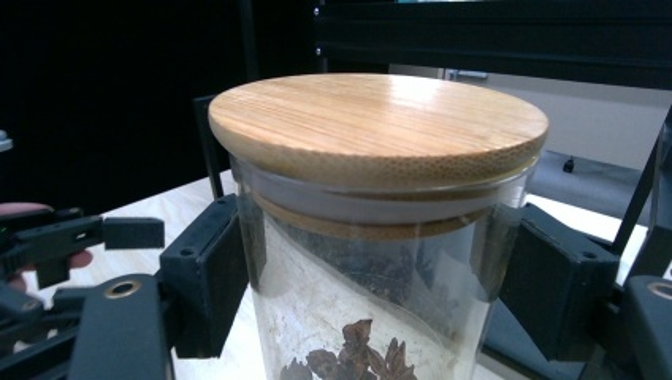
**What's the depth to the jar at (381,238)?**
4.9 cm

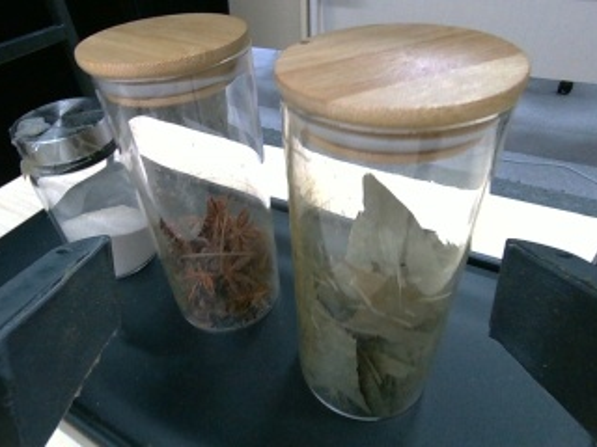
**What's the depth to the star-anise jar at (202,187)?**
16.8 cm

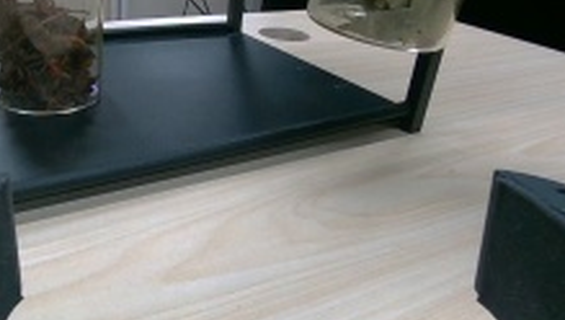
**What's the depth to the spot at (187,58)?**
40.3 cm

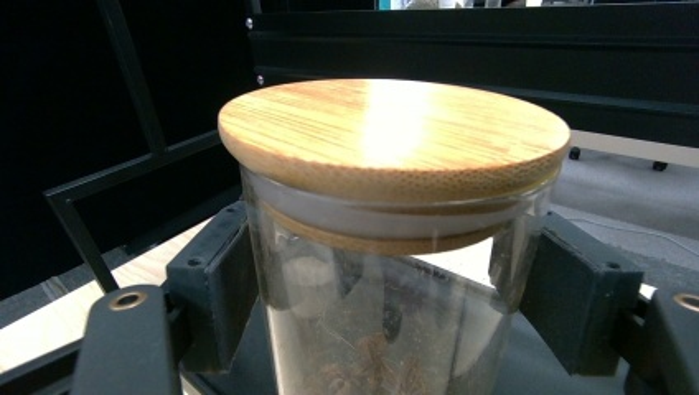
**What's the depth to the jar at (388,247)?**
5.0 cm

